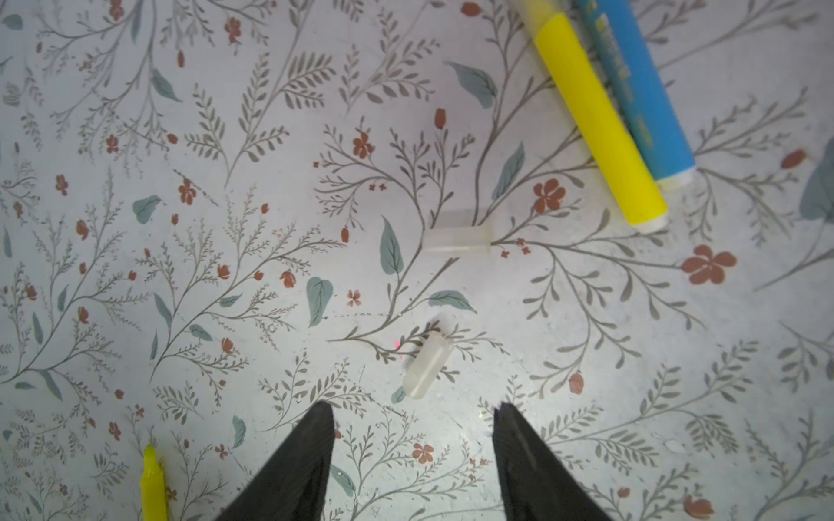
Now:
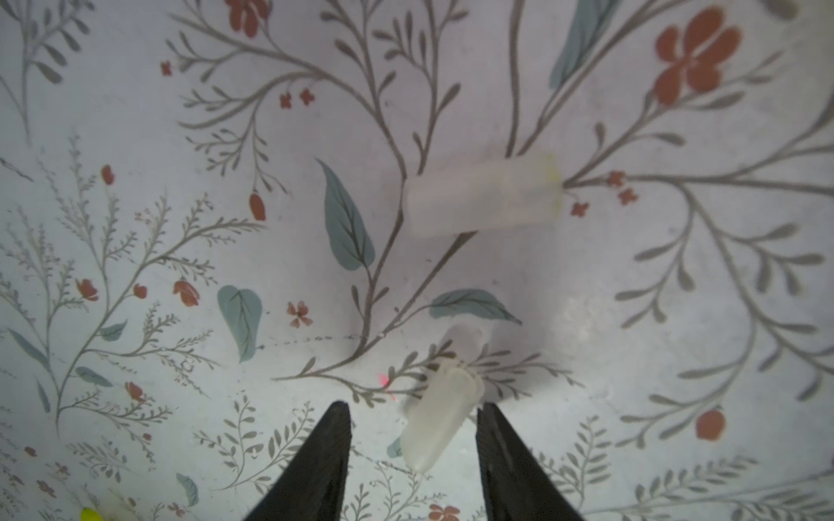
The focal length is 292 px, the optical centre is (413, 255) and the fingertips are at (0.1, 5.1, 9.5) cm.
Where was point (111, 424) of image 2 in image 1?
[198, 371]
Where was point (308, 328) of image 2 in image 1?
[357, 307]
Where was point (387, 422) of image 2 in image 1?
[394, 375]
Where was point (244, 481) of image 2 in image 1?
[284, 423]
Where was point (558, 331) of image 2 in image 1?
[495, 318]
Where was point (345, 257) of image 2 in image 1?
[387, 266]
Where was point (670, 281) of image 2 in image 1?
[548, 294]
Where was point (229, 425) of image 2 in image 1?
[287, 374]
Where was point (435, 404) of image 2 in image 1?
[425, 362]
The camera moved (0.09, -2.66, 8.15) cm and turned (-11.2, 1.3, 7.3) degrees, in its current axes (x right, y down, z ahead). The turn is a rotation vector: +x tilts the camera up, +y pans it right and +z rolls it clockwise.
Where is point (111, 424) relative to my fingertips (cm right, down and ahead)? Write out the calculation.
In image 1: (198, 371)
Lens distortion: small
Corrected for the turn = (198, 371) rotated by (11.2, -1.3, -7.3) degrees = (214, 335)
Disparity in x = 214 - 111 = 103 px
Pixels from centre = 214 - 413 = -199 px
Depth = (focal length · move right - pixels from centre · move ahead) / disparity = (292 · 0.09 - (-199) · 8.15) / 103 = (26.28 - (-1621.85)) / 103 = 1648.13 / 103 = 16.0 cm
Right of the camera ≈ -16.6 cm
Down from the camera ≈ 8.7 cm
From the fingertips = (right, down, depth) - fingertips = (-16.6, 8.7, 16.0) - (0.1, 5.1, 9.5) = (-16.7, 3.6, 6.5) cm
Would the fingertips close on that exact spot? no
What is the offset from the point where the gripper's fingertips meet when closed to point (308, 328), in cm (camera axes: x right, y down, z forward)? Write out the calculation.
In image 1: (357, 307)
Lens distortion: small
Corrected for the turn = (357, 307) rotated by (11.2, -1.3, -7.3) degrees = (355, 257)
Disparity in y = 257 - 328 = -71 px
Pixels from centre = 257 - 255 = 2 px
Depth = (focal length · move down - pixels from centre · move ahead) / disparity = (292 · (-2.66) - 2 · 8.15) / (-71) = (-776.72 - 16.3) / (-71) = -793.02 / (-71) = 11.2 cm
Right of the camera ≈ -4.1 cm
Down from the camera ≈ 2.6 cm
From the fingertips = (right, down, depth) - fingertips = (-4.1, 2.6, 11.2) - (0.1, 5.1, 9.5) = (-4.2, -2.5, 1.7) cm
Would the fingertips close on that exact spot? no
